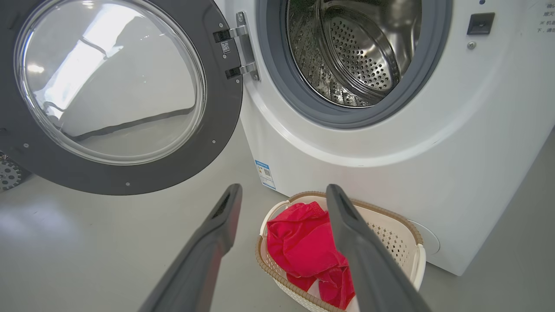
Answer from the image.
How far back from the lens is point (409, 121)? Use a full sentence. Answer: Relative to the camera, point (409, 121) sits at a depth of 35.0cm.
How far back from the lens is point (349, 140)? Use a full sentence. Answer: Relative to the camera, point (349, 140) sits at a depth of 45.2cm.
How far back from the lens is point (90, 154)? Use a full sentence. Answer: Relative to the camera, point (90, 154) sits at a depth of 41.1cm.
How far back from the lens is point (439, 250)? Use a full sentence. Answer: Relative to the camera, point (439, 250) sits at a depth of 43.3cm.
How far back from the lens is point (309, 199)? Use a full sentence. Answer: Relative to the camera, point (309, 199) sits at a depth of 55.1cm.
